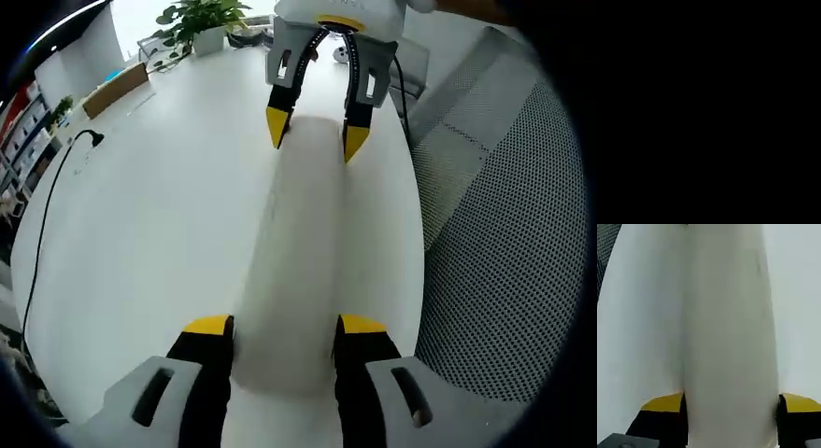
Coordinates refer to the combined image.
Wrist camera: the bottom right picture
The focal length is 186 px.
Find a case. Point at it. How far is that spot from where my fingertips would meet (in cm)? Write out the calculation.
Where the fingertips would meet: pixel (743, 389), depth ≈ 12.8 cm
Case: pixel (728, 311), depth ≈ 10.8 cm
Ahead = object depth − fingertip depth = 10.8 − 12.8 = -2.0 cm
Right of the fingertips ≈ -1.1 cm
Down from the fingertips ≈ -5.7 cm
Total distance = √(ahead² + right² + down²) = √((-2.0)² + (-1.1)² + (-5.7)²) = 6.1 cm
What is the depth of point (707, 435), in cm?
9.2
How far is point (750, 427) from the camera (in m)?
0.09
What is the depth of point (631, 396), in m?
0.12
